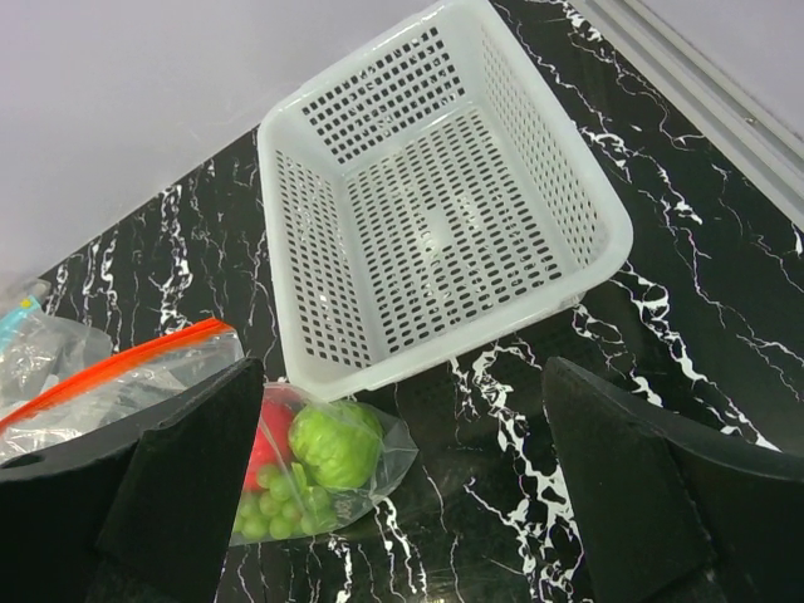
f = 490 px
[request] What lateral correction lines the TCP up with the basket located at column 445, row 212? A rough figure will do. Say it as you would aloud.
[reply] four centimetres right
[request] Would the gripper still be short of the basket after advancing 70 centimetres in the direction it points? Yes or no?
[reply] no
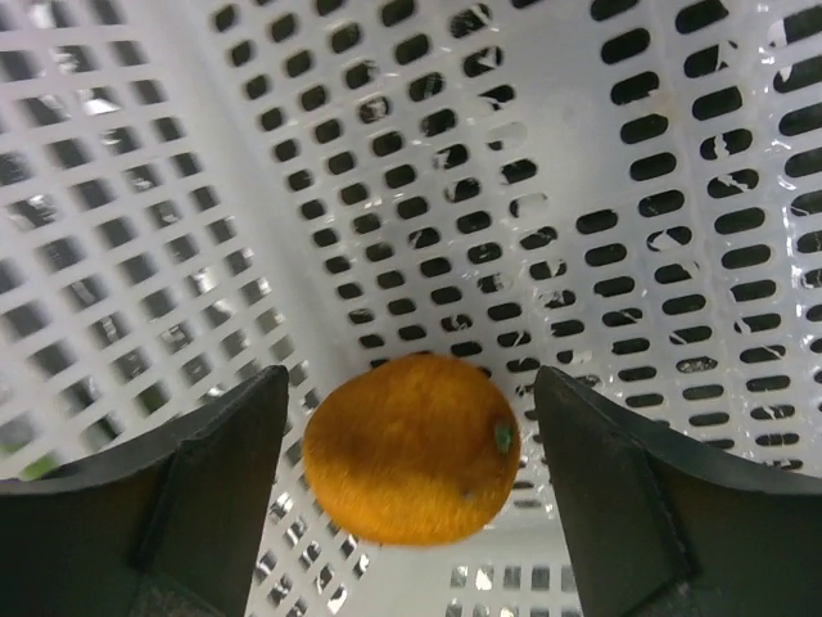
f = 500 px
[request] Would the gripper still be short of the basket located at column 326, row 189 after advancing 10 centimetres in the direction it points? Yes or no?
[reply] no
